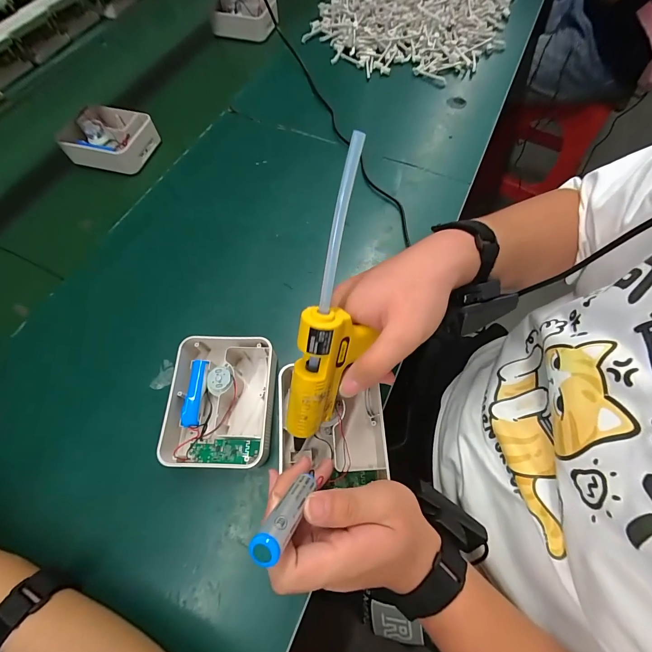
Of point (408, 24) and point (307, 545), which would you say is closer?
point (307, 545)

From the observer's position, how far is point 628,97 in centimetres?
98.4

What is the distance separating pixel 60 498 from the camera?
315 mm

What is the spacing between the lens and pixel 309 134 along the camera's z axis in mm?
542

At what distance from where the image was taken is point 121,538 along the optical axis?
31.2cm

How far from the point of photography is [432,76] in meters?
0.599

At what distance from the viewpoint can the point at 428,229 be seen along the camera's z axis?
57.1 centimetres

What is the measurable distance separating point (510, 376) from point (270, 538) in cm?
32.1

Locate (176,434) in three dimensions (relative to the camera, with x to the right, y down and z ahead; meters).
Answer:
(-0.152, 0.110, 0.327)

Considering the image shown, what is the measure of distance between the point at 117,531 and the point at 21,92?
2.934ft

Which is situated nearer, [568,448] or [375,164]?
[568,448]

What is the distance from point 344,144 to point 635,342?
1.531ft

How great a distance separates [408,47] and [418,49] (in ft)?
0.066

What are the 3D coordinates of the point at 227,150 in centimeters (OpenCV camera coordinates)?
(-16.1, -28.5, 52.5)

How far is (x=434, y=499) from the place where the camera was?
30.1cm

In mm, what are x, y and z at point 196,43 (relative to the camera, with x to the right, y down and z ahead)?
(-280, -611, 698)

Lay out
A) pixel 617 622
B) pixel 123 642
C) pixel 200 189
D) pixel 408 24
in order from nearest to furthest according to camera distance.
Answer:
pixel 617 622 → pixel 123 642 → pixel 200 189 → pixel 408 24

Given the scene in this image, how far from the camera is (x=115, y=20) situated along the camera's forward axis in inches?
28.08

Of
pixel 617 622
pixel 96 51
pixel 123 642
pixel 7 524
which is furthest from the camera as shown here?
pixel 96 51

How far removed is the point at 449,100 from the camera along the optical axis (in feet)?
1.867

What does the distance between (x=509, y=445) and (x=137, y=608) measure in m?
0.372

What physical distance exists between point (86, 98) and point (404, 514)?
103.1cm

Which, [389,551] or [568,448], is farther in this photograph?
[568,448]
